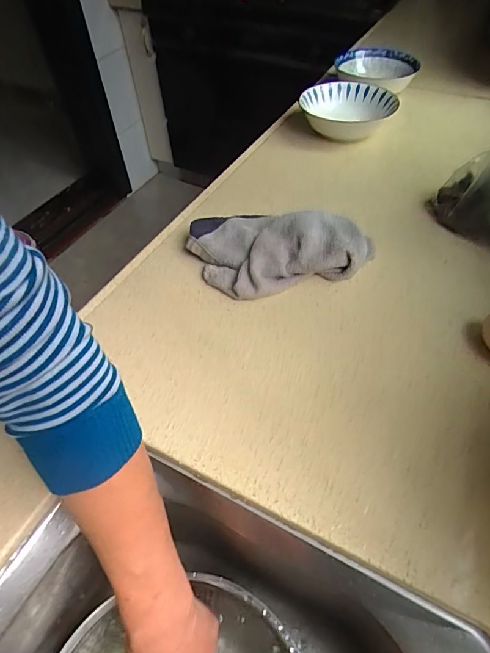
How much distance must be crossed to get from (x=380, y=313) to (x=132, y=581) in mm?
360

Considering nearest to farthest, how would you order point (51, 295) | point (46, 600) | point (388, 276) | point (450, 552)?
point (51, 295)
point (450, 552)
point (46, 600)
point (388, 276)

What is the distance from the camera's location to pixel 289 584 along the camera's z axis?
40.8 centimetres

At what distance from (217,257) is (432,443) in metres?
0.328

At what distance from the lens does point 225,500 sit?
36.6 cm

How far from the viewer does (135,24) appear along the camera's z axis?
1.841 meters

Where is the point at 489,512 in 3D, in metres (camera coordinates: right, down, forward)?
(0.203, 0.154, 0.332)

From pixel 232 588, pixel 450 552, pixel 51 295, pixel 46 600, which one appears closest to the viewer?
pixel 51 295

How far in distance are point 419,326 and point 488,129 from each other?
530 millimetres

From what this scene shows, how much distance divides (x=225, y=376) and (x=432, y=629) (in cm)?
26.9

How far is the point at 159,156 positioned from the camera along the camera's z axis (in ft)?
7.254

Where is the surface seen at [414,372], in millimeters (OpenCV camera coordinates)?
(177, 48, 418)

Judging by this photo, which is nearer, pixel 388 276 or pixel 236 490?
pixel 236 490

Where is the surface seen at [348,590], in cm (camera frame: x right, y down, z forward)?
(8.6, 22.1, 33.5)

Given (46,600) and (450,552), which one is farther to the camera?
(46,600)

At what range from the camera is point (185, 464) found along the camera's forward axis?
0.370m

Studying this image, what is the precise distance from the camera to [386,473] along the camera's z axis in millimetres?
355

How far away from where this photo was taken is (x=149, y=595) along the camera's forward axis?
0.307m

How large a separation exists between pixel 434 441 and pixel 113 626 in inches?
14.72

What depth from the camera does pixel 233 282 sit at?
0.493 metres

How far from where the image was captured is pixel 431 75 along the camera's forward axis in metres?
0.827

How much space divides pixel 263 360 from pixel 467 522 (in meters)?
0.229

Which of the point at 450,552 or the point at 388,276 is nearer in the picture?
the point at 450,552
